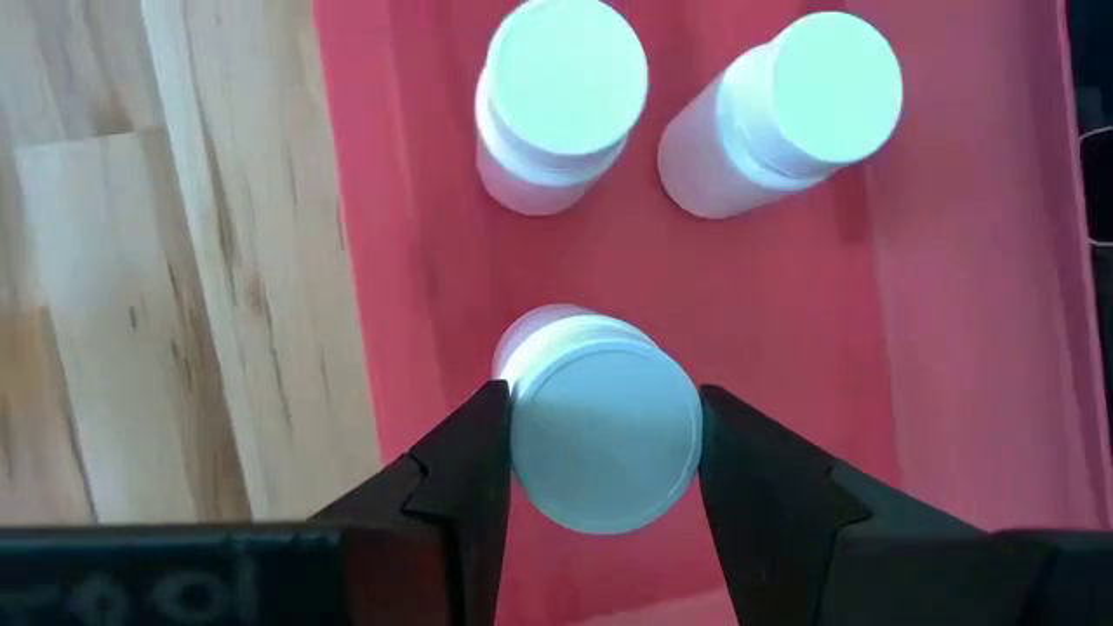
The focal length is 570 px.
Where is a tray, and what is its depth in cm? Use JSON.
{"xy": [875, 305], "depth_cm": 21.3}
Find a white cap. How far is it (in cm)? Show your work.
Location: (604, 414)
Endpoints: (512, 438), (699, 407)
Apparent size = sqrt((699 - 512)^2 + (438 - 407)^2) = 190 px
True size: about 3.3 cm
Depth = focal length * true size / apparent size = 570 * 3.3 / 190 = 9.9 cm
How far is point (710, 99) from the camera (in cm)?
15.4
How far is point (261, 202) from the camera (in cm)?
17.9
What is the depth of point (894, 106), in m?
0.131
